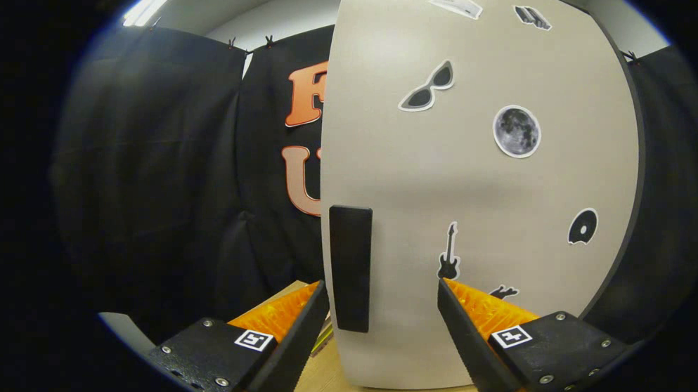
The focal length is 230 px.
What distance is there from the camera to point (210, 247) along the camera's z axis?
84.2 cm

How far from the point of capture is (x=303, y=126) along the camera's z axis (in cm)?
90.2

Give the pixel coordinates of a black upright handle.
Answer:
(351, 268)

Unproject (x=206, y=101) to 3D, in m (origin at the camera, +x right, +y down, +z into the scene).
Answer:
(-0.628, -0.444, 0.764)

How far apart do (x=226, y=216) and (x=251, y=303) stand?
501mm

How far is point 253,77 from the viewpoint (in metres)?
0.927

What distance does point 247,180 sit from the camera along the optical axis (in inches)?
38.59

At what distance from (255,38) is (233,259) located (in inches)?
54.89

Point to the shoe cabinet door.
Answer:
(487,173)

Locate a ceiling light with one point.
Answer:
(152, 5)

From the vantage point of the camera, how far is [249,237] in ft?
3.268

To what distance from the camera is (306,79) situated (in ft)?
2.892

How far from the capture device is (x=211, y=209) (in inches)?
33.72

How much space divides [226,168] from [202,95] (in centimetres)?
39.2

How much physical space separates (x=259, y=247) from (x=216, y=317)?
0.481 metres

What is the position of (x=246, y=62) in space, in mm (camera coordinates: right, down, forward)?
(-569, -775, 921)

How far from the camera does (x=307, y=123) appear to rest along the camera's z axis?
35.21 inches
